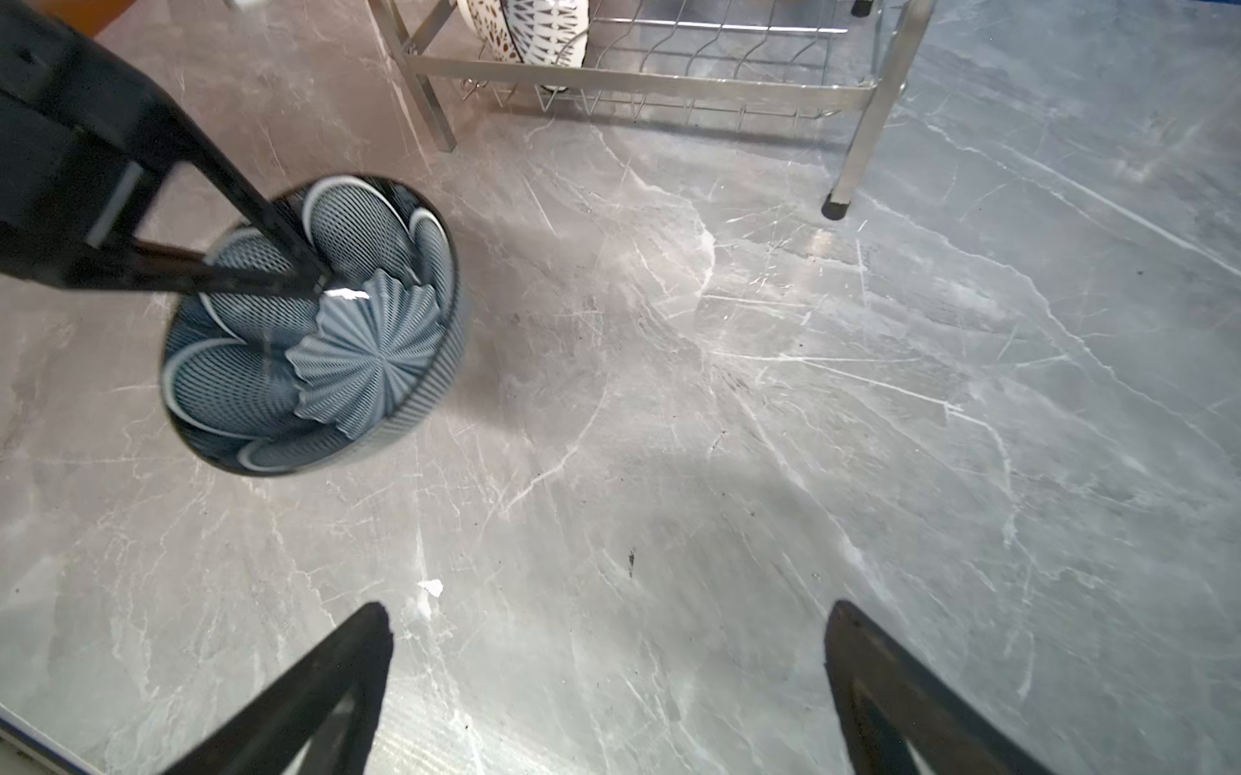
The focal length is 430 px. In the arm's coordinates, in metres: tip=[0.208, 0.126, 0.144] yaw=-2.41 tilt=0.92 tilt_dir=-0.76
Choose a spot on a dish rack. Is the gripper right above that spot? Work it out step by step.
Dish rack: pixel (743, 57)
Where the gripper would land: (634, 613)
Error right in the picture ~ 0.102 m
Error up in the picture ~ 0.402 m
Picture right, in the arm's axes = (cos(yaw), sin(yaw)) = (cos(-2.41), sin(-2.41)) = (-0.744, -0.668)
Picture up, in the arm's axes = (-sin(yaw), cos(yaw)) = (0.668, -0.744)
Move = error right * picture right + error up * picture up = 0.102 * (-0.744, -0.668) + 0.402 * (0.668, -0.744) = (0.193, -0.367) m
Goal = tip + move = (0.208, 0.126) + (0.193, -0.367) = (0.401, -0.241) m
Distance to move = sqrt(0.193**2 + (-0.367)**2) = 0.415 m
Lined up (within 0.02 m)? 0.415 >= 0.02, so no
